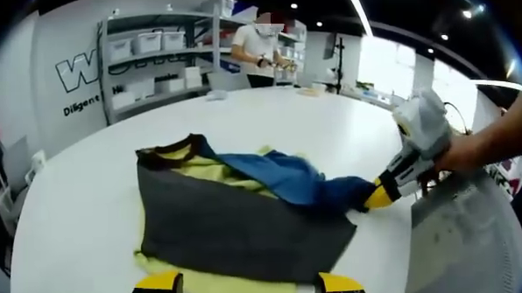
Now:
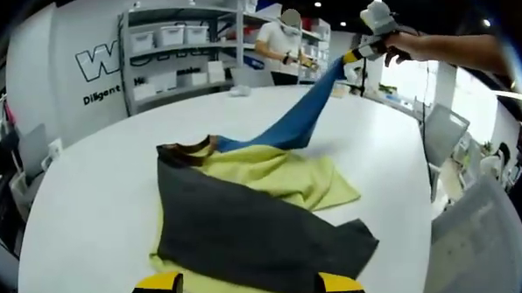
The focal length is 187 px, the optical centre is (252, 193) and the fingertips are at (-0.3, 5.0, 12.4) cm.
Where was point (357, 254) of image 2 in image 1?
[336, 239]
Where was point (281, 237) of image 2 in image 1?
[259, 228]
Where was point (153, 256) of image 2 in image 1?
[138, 254]
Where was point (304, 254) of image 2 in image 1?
[283, 242]
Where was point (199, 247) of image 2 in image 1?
[181, 243]
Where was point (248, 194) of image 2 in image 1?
[225, 190]
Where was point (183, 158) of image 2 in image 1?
[162, 162]
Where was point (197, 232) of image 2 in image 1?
[179, 228]
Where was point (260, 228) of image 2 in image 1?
[239, 221]
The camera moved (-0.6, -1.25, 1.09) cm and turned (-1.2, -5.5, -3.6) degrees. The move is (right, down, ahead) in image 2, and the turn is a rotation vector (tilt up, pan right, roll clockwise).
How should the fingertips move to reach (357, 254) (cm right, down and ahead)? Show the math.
Same point in image 1: (336, 239)
Lens distortion: too large to triangulate
Depth: about 19.3 cm
Right of the camera: about 12.9 cm
Down from the camera: about 7.5 cm
From the fingertips = (right, down, depth) - fingertips = (12.9, 7.5, 19.3) - (-0.3, 5.0, 12.4) = (13.2, 2.5, 6.9) cm
Would the fingertips close on that exact spot? no
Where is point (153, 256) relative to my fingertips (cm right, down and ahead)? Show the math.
Same point in image 1: (138, 254)
Lens distortion: significant, but it mostly cancels in the depth
With the camera's turn undone = (138, 254) rotated by (1.2, 5.5, 3.6) degrees = (159, 240)
Disparity in y = 240 - 256 = -16 px
Pixels from centre = 240 - 193 = 47 px
Depth = (focal length * move down - pixels from centre * move ahead) / disparity = (187 * (-1.25) - 47 * 1.09) / (-16) = (-233.75 - 51.23) / (-16) = -284.98 / (-16) = 17.8 cm
Right of the camera: about -11.0 cm
Down from the camera: about 7.1 cm
From the fingertips = (right, down, depth) - fingertips = (-11.0, 7.1, 17.8) - (-0.3, 5.0, 12.4) = (-10.7, 2.1, 5.4) cm
Would the fingertips close on that exact spot? no
